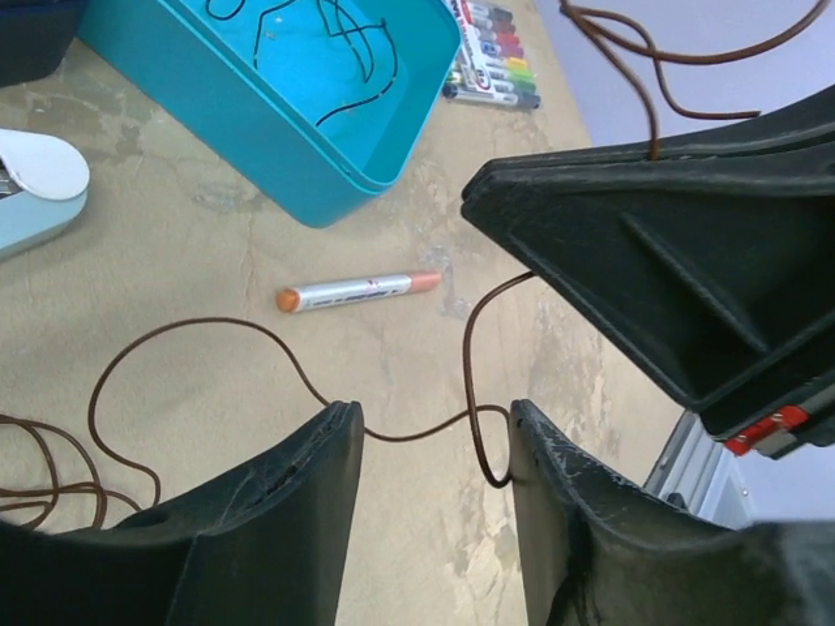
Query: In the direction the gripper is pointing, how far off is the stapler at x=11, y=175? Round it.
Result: around 0.09 meters
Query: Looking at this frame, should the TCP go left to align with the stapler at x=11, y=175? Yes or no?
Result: yes
